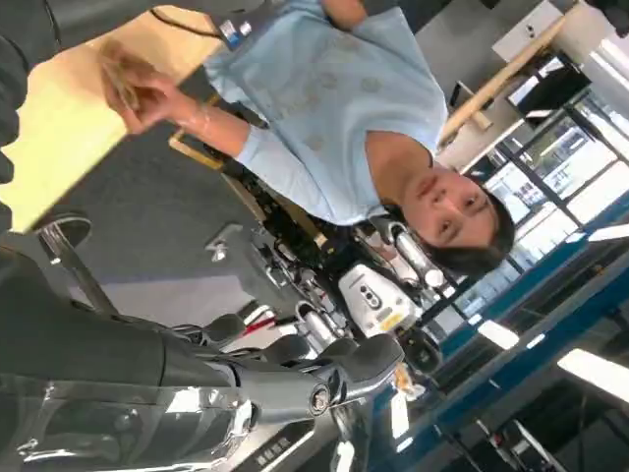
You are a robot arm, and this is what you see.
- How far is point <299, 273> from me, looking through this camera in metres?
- 2.13 m
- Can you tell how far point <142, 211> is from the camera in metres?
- 2.38 m
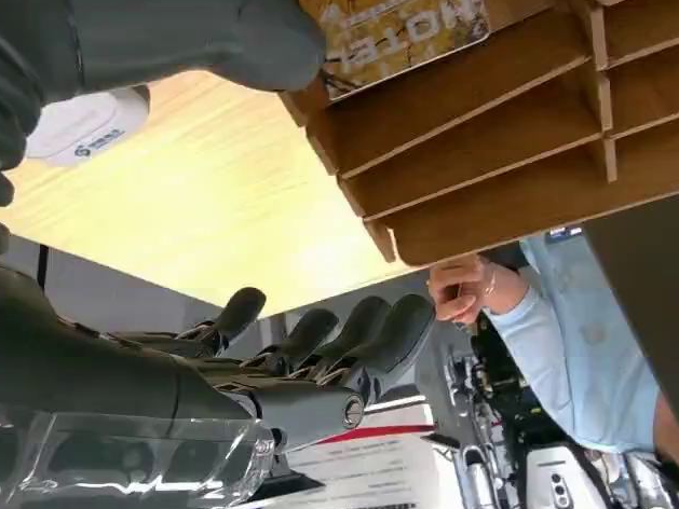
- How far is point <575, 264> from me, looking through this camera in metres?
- 0.84 m
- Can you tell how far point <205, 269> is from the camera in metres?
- 0.52 m
